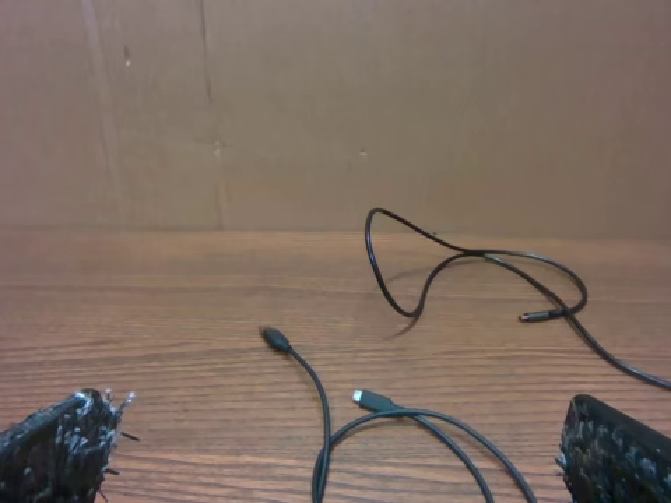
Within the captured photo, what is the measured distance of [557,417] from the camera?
32.9cm

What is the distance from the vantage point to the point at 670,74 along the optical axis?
53.4 cm

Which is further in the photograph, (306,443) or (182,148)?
(182,148)

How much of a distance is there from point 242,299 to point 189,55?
31.1 centimetres

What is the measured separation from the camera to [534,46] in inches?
20.84

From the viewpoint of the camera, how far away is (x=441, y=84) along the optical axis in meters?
0.554

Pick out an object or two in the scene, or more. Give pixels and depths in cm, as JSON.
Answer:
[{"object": "plain brown wall", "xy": [319, 113], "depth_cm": 57.6}]

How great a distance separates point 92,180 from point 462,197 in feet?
1.661

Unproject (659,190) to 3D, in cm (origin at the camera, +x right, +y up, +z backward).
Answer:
(43.6, 8.2, -59.6)

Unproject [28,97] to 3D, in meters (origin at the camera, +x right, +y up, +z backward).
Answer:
(-0.393, 0.198, -0.583)

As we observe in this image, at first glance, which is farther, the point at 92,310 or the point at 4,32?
the point at 4,32

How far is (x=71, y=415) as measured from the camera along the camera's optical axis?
0.262ft

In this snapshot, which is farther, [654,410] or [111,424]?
[654,410]

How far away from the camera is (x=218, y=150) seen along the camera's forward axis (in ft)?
1.976

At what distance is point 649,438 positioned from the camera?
0.232 feet

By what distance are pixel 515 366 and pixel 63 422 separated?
0.368 m

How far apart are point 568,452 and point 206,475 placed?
25.7 centimetres

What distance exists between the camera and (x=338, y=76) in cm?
55.6
